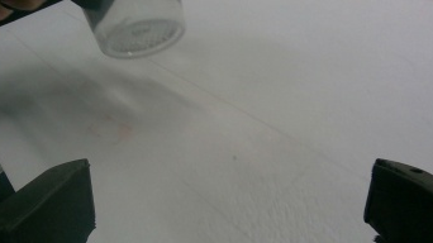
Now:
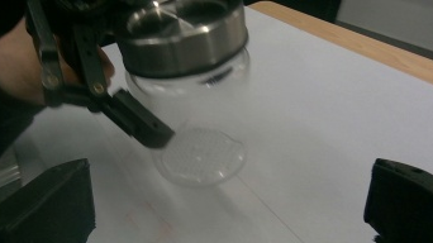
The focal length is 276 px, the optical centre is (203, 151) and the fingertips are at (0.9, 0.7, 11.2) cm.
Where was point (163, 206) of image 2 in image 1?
[123, 115]
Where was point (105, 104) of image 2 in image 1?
out of view
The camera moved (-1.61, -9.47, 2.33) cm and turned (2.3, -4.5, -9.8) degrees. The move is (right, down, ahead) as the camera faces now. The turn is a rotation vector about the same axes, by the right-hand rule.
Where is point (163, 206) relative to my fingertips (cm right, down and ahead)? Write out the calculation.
In image 1: (123, 115)
Lens distortion: small
Without the rotation = (123, 115) rotated by (-2.3, 4.5, 9.8) degrees = (152, 116)
Shift in y = 116 - 206 = -90 px
Pixels from centre = 116 - 151 = -35 px
Depth = (focal length * move down - pixels from centre * move ahead) / shift = (276 * (-9.47) - (-35) * 2.33) / (-90) = (-2613.72 - (-81.55)) / (-90) = -2532.17 / (-90) = 28.1 cm
Right of the camera = (x - centre x) * depth / focal length = (163 - 203) * 28.1 / 276 = -4.1 cm
Down from the camera = (y - centre y) * depth / focal length = (206 - 151) * 28.1 / 276 = 5.6 cm
Offset = (right, down, depth) - fingertips = (-4.1, 5.6, 28.1) - (0.9, 0.7, 11.2) = (-5.0, 4.9, 16.9) cm
Between the fingers? no
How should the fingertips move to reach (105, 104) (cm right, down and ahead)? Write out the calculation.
In image 1: out of view, so can't triangulate
Estimated depth ~ 15.7 cm
Right of the camera = (x - centre x) * depth / focal length = (105 - 203) * 15.7 / 276 = -5.6 cm
Down from the camera = (y - centre y) * depth / focal length = (104 - 151) * 15.7 / 276 = -2.7 cm
Offset = (right, down, depth) - fingertips = (-5.6, -2.7, 15.7) - (0.9, 0.7, 11.2) = (-6.5, -3.4, 4.5) cm
Between the fingers? no
